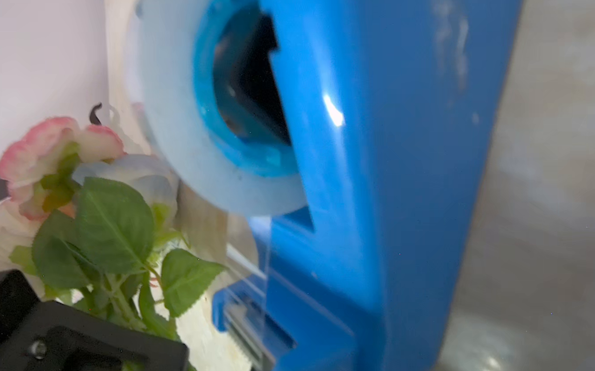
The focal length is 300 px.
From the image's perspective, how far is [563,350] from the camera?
6.0 cm

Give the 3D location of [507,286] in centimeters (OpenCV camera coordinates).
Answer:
(4.4, 2.0, 6.6)

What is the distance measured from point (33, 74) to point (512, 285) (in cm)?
66.6

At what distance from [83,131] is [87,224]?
82 mm

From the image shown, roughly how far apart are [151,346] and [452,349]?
0.386 ft

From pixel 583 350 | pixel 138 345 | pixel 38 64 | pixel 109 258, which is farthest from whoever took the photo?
pixel 38 64

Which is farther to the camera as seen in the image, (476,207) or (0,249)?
(0,249)

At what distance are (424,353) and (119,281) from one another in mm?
158

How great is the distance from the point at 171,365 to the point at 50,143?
0.163m

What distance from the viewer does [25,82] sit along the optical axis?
46.9 cm

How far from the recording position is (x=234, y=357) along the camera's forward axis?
0.177 metres

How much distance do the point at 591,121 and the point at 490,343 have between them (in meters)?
0.047

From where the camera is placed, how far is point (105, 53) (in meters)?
0.526

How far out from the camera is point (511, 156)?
62 mm

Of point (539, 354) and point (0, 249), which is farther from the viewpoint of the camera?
point (0, 249)

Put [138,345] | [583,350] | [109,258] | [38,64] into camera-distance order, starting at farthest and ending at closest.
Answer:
1. [38,64]
2. [109,258]
3. [138,345]
4. [583,350]

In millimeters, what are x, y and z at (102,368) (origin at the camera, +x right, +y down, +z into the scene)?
(-90, 78, 130)

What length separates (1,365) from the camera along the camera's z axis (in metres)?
0.109

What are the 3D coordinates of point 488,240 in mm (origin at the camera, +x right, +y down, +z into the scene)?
(41, 11, 68)

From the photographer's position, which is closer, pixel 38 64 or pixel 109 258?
pixel 109 258

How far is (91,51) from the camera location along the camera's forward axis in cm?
51.3

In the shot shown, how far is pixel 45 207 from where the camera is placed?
0.184 m

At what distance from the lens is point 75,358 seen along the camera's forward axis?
0.132 metres
